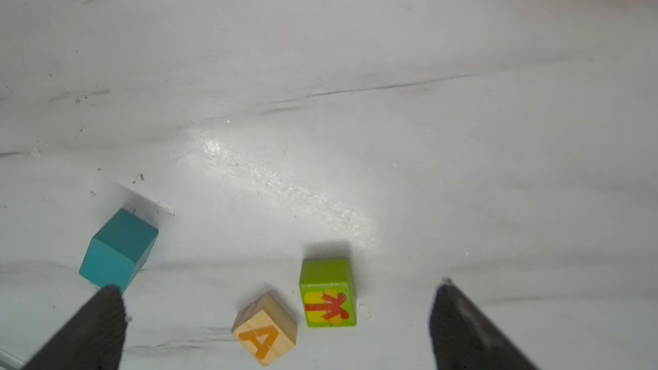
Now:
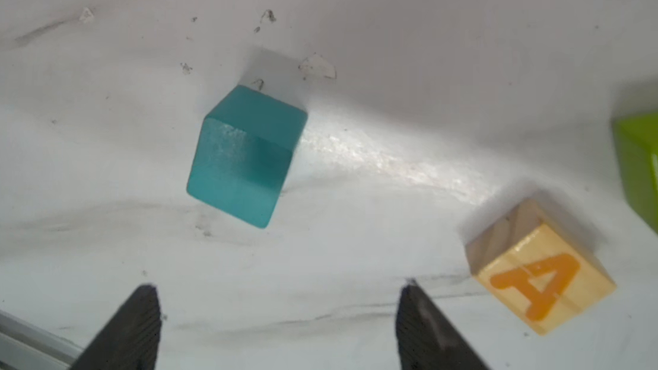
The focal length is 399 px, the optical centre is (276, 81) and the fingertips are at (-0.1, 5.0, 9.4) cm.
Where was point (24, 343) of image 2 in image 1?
out of view
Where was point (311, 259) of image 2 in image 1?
[156, 310]
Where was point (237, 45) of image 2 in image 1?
[122, 187]
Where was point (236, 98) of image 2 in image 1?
[119, 215]
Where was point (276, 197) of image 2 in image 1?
[135, 274]
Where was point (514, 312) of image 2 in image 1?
[250, 353]
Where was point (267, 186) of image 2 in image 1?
[131, 267]
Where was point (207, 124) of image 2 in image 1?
[100, 227]
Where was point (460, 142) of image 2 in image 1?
[234, 259]
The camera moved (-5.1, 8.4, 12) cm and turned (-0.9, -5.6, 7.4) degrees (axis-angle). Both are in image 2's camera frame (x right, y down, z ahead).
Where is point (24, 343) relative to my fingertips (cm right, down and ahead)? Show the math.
Same point in image 1: out of view, so can't triangulate
Depth ≈ 23.1 cm
Right of the camera ≈ -14.6 cm
Down from the camera ≈ 14.2 cm
From the fingertips = (right, down, depth) − fingertips = (-14.6, 14.2, 23.1) − (-0.1, 5.0, 9.4) = (-14.5, 9.2, 13.7) cm
Would closing now pinch that exact spot? no
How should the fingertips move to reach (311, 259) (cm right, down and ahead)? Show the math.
Same point in image 1: (156, 310)
Lens distortion: small
Without the rotation = (156, 310) rotated by (0.9, 5.6, -7.4) degrees = (227, 308)
Parallax in x = 227 − 311 = -84 px
Pixels from centre = 227 − 276 = -49 px
Depth = (focal length × move right − pixels from centre × move ahead) ÷ parallax = (399 × (-5.1) − (-49) × 12) ÷ (-84) = (-2034.9 − (-588)) ÷ (-84) = -1446.9 ÷ (-84) = 17.2 cm
Right of the camera ≈ 1.5 cm
Down from the camera ≈ 7.2 cm
From the fingertips = (right, down, depth) − fingertips = (1.5, 7.2, 17.2) − (-0.1, 5.0, 9.4) = (1.6, 2.2, 7.8) cm
Would closing now pinch that exact spot? no
